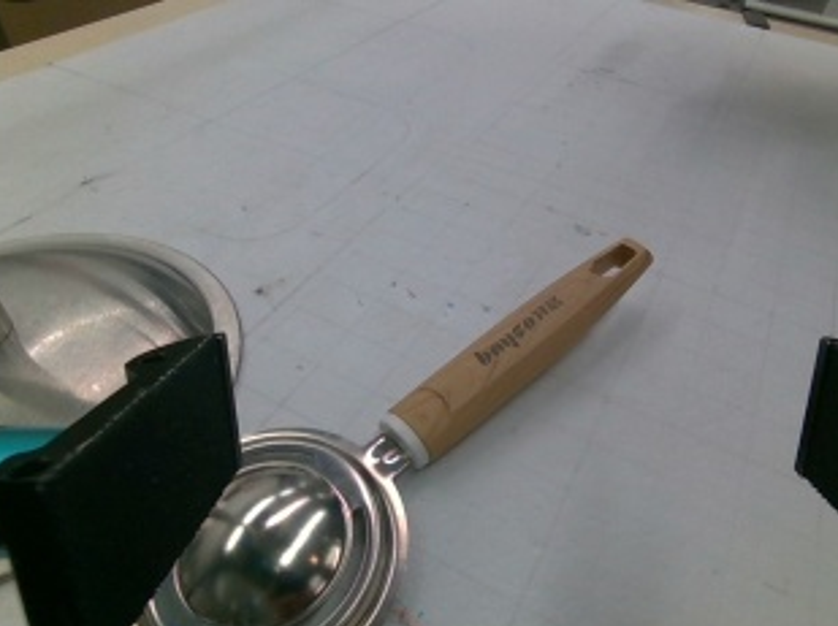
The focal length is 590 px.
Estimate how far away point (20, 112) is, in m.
0.320
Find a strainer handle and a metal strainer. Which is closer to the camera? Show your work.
Strainer handle: pixel (532, 337), depth ≈ 20.0 cm
Metal strainer: pixel (280, 581), depth ≈ 15.0 cm
Depths: 15.0 < 20.0
Closer to the camera: metal strainer
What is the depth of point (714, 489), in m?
0.187
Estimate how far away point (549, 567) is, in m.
0.166
